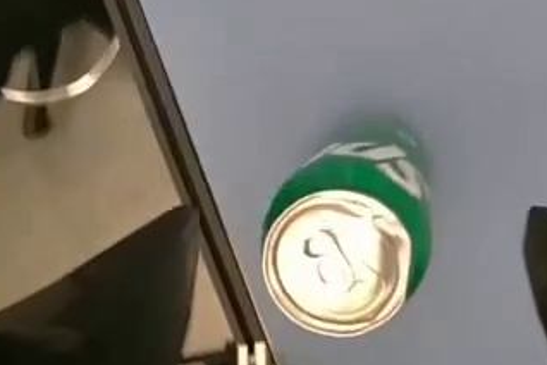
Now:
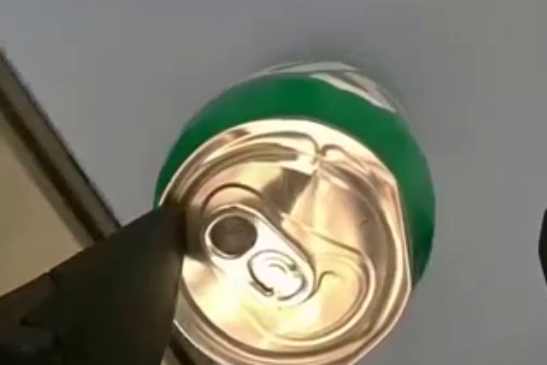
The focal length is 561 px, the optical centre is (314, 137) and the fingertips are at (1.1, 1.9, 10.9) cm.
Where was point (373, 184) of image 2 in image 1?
[397, 242]
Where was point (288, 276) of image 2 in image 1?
[338, 276]
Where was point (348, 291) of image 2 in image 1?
[367, 294]
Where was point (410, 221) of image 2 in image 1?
[413, 264]
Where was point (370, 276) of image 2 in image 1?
[382, 289]
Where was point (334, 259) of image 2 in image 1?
[365, 275]
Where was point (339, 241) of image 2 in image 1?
[370, 266]
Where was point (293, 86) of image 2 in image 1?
[363, 172]
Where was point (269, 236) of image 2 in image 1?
[334, 253]
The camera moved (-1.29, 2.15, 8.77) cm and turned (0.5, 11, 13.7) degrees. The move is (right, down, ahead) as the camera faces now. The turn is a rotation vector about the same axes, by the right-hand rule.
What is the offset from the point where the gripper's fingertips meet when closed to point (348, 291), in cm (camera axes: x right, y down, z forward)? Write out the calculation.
Same point in image 1: (367, 294)
Lens distortion: small
Without the rotation = (367, 294) rotated by (-0.5, -11, -13.7) degrees = (296, 294)
Disparity in x = 296 − 348 = -52 px
Pixels from centre = 296 − 314 = -18 px
Depth = (focal length × move right − pixels from centre × move ahead) / disparity = (561 × (-1.29) − (-18) × 8.77) / (-52) = (-723.69 − (-157.86)) / (-52) = -565.83 / (-52) = 10.9 cm
Right of the camera = (x − centre x) × depth / focal length = (348 − 314) × 10.9 / 561 = 0.7 cm
Down from the camera = (y − centre y) × depth / focal length = (291 − 137) × 10.9 / 561 = 3.0 cm
Offset = (right, down, depth) − fingertips = (0.7, 3.0, 10.9) − (1.1, 1.9, 10.9) = (-0.4, 1.1, 0.0) cm
Would the fingertips close on that exact spot? maybe
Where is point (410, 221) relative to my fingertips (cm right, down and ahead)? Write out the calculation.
Same point in image 1: (413, 264)
Lens distortion: small
Without the rotation = (413, 264) rotated by (-0.5, -11, -13.7) degrees = (333, 253)
Disparity in x = 333 − 410 = -77 px
Pixels from centre = 333 − 314 = 19 px
Depth = (focal length × move right − pixels from centre × move ahead) / disparity = (561 × (-1.29) − 19 × 8.77) / (-77) = (-723.69 − 166.63) / (-77) = -890.32 / (-77) = 11.6 cm
Right of the camera = (x − centre x) × depth / focal length = (410 − 314) × 11.6 / 561 = 2.0 cm
Down from the camera = (y − centre y) × depth / focal length = (221 − 137) × 11.6 / 561 = 1.7 cm
Offset = (right, down, depth) − fingertips = (2.0, 1.7, 11.6) − (1.1, 1.9, 10.9) = (0.9, -0.2, 0.7) cm
Would the fingertips close on that exact spot? maybe
